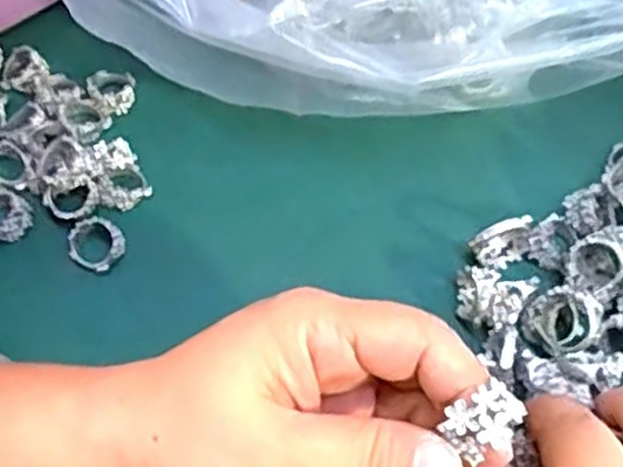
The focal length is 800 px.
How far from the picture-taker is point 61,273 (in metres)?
0.329

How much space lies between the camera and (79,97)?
0.369 metres

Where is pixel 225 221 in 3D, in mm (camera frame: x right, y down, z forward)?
(-38, -5, 353)

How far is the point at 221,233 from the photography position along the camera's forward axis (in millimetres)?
350

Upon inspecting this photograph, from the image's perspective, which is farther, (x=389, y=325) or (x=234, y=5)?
(x=234, y=5)

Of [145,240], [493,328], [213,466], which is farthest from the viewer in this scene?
[145,240]

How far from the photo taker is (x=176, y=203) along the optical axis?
35.8cm

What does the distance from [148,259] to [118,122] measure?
0.073 m

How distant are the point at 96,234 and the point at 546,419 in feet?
0.642

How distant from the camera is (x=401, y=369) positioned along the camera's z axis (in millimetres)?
223

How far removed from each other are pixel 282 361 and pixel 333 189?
148 mm

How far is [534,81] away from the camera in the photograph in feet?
1.121

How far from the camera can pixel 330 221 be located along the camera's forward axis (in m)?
0.351

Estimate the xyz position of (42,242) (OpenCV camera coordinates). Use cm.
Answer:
(-11.6, 0.4, 33.8)

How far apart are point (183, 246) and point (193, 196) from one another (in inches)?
1.03

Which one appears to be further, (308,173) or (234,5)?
(308,173)

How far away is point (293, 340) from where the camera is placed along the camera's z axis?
8.83 inches

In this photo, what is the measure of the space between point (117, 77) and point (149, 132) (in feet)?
0.105

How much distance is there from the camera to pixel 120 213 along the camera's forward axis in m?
0.347

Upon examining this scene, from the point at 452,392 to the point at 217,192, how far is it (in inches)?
6.91

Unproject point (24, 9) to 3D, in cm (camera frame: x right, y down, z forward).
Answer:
(-14.1, -11.0, 38.8)

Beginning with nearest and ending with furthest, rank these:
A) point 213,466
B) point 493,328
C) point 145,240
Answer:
point 213,466 → point 493,328 → point 145,240

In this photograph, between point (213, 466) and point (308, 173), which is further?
point (308, 173)
